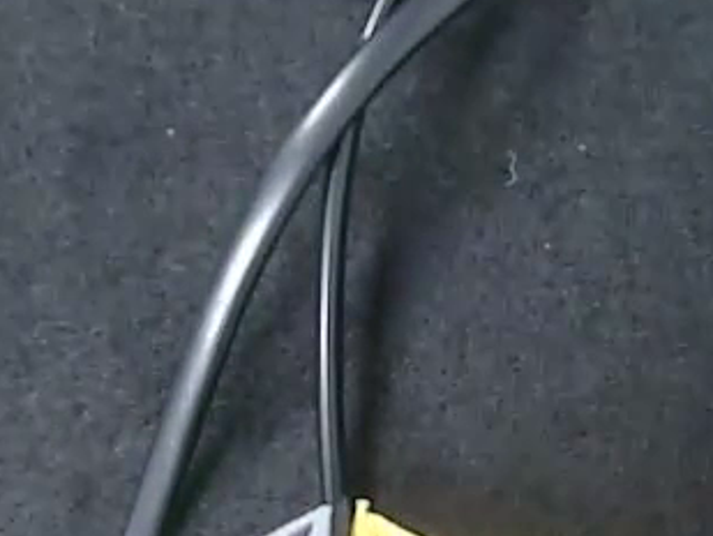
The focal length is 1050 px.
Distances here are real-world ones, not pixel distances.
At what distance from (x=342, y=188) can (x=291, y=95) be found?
16mm

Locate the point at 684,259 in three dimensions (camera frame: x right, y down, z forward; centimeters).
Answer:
(4.3, -0.1, 13.7)

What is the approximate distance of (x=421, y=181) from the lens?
0.141m

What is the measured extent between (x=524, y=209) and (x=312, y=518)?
4.9 cm

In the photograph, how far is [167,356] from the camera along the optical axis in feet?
0.459

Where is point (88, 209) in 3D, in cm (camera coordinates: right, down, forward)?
(-3.6, -0.8, 14.4)

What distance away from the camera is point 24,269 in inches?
5.66

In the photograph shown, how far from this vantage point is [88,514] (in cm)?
13.7

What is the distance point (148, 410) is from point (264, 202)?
0.033 meters

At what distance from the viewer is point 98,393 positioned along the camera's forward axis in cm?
14.0

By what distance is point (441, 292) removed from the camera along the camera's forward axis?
0.454 ft

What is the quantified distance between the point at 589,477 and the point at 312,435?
0.036 m

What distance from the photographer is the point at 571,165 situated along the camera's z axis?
0.140m

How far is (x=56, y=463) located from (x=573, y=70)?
0.283 feet

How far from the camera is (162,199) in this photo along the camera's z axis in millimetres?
144

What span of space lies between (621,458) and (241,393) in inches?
1.98

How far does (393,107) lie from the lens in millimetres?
143

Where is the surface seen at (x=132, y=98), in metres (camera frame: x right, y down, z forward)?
(-0.030, -0.023, 0.147)
